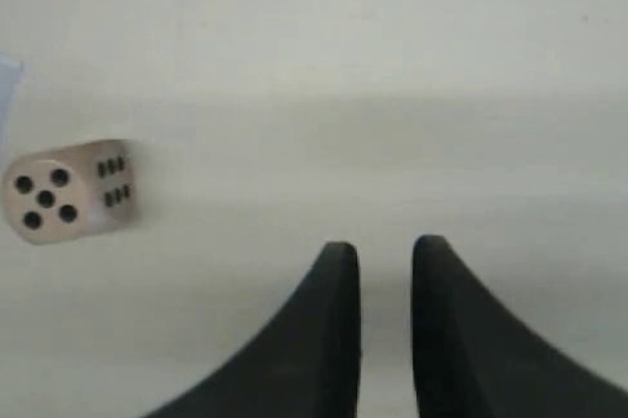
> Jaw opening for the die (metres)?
0.028
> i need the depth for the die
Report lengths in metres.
0.194
